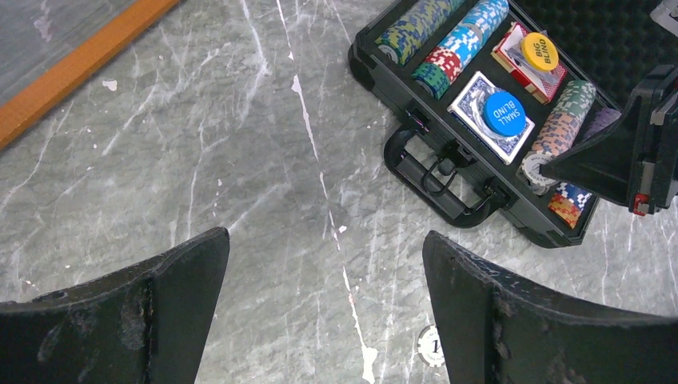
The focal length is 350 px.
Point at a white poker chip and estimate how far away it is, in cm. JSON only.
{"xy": [429, 348], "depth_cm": 34.8}
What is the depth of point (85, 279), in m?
0.279
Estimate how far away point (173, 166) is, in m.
0.320
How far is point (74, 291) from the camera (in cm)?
8.0
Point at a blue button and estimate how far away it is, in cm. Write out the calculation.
Pixel: (502, 112)
Edges: (487, 98), (521, 131)
Size in pixels = sqrt((521 - 487)**2 + (131 - 98)**2) = 47 px
Physical size ~ 4.9 cm
Distance from the camera = focal length * physical size / size in pixels = 350 * 4.9 / 47 = 36.5 cm
